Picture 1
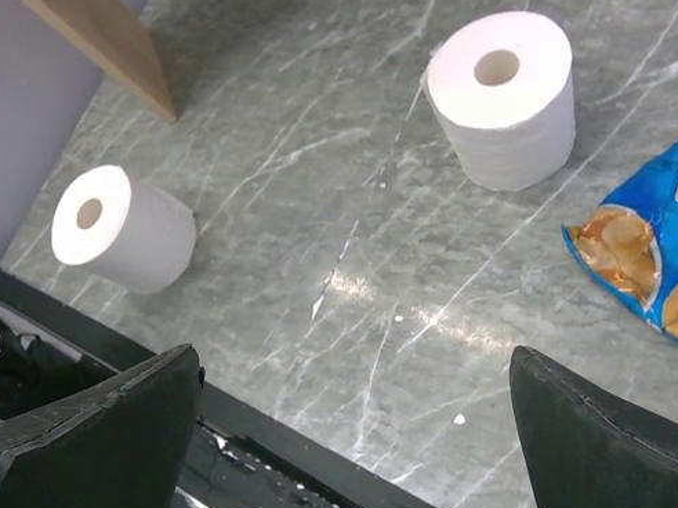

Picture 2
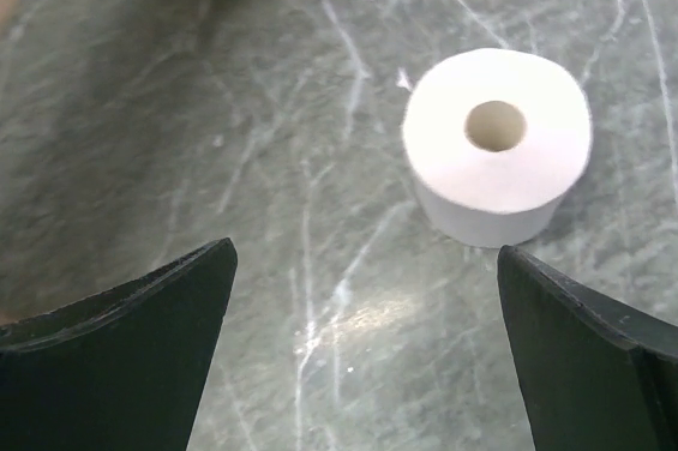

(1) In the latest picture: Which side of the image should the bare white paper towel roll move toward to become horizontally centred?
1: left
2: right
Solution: 1: left
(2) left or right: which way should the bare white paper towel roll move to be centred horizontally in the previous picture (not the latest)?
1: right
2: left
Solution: 2: left
